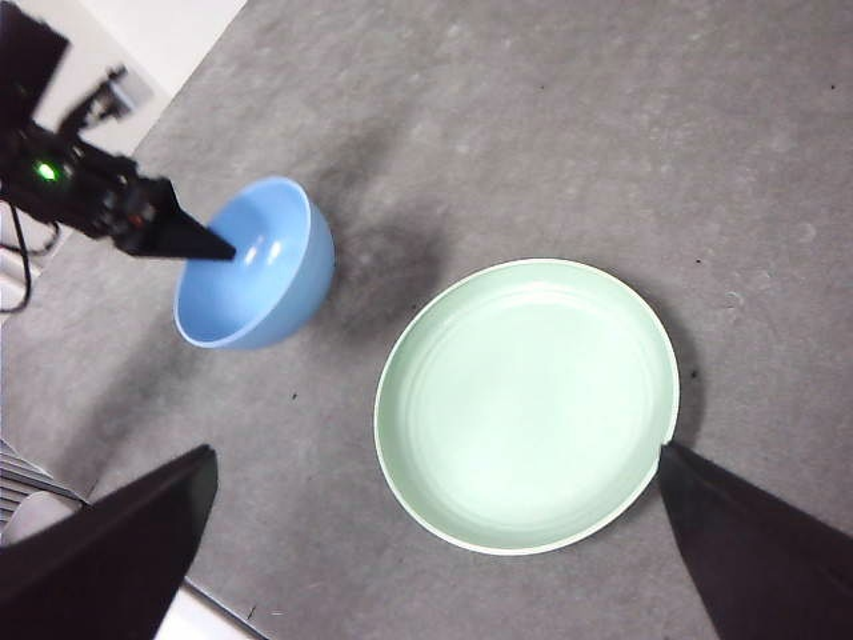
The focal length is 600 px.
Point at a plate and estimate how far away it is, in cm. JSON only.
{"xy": [528, 399], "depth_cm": 39.7}
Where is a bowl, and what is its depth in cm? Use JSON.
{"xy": [253, 267], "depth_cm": 50.5}
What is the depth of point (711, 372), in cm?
36.4
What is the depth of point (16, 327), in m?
0.709
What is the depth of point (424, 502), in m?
0.389
